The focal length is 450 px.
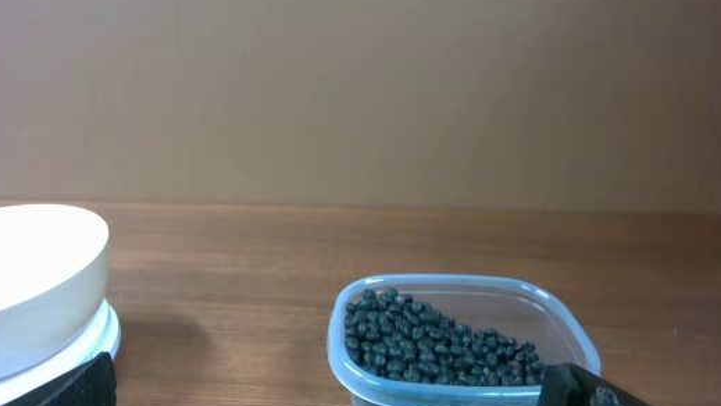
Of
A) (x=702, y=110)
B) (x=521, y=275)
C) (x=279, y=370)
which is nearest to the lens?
(x=279, y=370)

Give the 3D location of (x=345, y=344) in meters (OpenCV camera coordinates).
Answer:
(-0.010, 0.086, 0.272)

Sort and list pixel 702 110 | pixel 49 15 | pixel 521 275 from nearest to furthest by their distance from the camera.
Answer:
1. pixel 521 275
2. pixel 49 15
3. pixel 702 110

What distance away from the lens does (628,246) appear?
0.56m

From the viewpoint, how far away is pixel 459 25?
54.8 cm

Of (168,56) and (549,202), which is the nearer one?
(168,56)

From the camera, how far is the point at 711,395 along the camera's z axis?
34.5 centimetres

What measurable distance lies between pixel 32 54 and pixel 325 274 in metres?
0.47

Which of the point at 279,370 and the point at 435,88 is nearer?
the point at 279,370

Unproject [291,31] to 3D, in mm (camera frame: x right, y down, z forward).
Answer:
(-85, -207, 547)

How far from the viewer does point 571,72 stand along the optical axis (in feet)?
1.88

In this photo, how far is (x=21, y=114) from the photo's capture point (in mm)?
580

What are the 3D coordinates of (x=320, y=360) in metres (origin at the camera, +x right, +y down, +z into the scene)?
(-0.033, 0.127, 0.357)

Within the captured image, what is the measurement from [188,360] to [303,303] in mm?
118

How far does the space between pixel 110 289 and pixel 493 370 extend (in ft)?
1.19

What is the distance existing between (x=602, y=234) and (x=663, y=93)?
0.622ft

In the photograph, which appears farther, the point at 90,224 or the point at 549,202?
the point at 549,202

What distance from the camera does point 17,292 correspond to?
351 mm

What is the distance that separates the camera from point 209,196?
0.63m

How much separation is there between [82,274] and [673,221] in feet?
2.29

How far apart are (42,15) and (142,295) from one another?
0.38 meters

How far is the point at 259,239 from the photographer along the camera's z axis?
54.1 centimetres

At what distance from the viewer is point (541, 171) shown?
2.051ft
